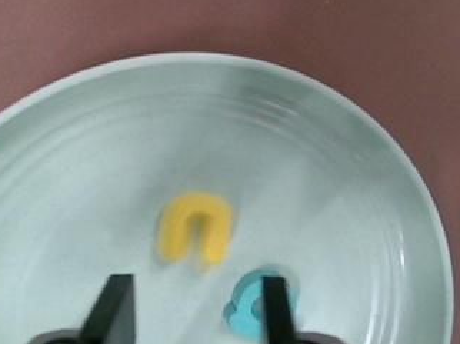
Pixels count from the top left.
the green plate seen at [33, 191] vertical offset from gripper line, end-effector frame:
up by 28 mm
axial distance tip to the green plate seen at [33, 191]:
27 mm
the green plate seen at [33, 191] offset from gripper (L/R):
left by 58 mm
